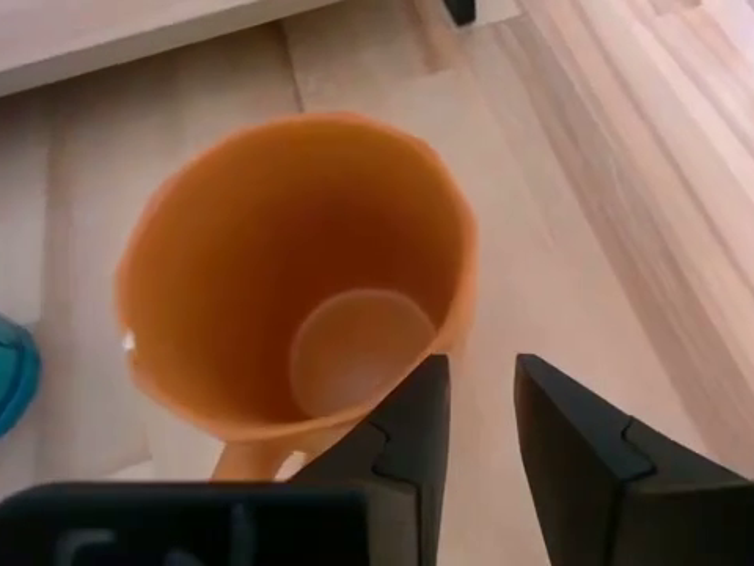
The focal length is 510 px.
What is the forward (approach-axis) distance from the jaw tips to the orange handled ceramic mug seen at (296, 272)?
0.075 m
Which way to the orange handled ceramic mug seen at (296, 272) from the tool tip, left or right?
Left
